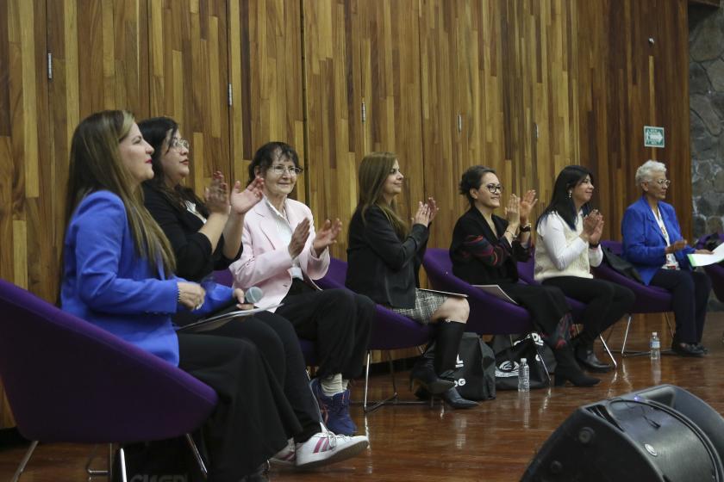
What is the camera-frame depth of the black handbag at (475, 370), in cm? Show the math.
Edges: (474, 333), (474, 401)
Actual size across the view ≈ 36.6 cm
Size in pixels = 401 - 333 = 68 px
Focal length ≈ 1060 px
Depth = focal length · actual size / size in pixels = 1060 · 36.6 / 68 = 570.5 cm
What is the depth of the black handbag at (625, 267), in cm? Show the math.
Edges: (603, 257), (644, 283)
Actual size across the view ≈ 33.3 cm
Size in pixels = √((644 - 603)² + (283 - 257)²) = 49 px
Depth = focal length · actual size / size in pixels = 1060 · 33.3 / 49 = 720.4 cm
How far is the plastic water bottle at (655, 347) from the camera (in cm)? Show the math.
Edges: (655, 331), (654, 359)
Actual size across the view ≈ 19.6 cm
Size in pixels = √((655 - 654)² + (359 - 331)²) = 28 px
Depth = focal length · actual size / size in pixels = 1060 · 19.6 / 28 = 742.0 cm
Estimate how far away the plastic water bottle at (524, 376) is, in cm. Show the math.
Edges: (523, 358), (523, 391)
Actual size across the view ≈ 19.0 cm
Size in pixels = 391 - 358 = 33 px
Depth = focal length · actual size / size in pixels = 1060 · 19.0 / 33 = 610.3 cm
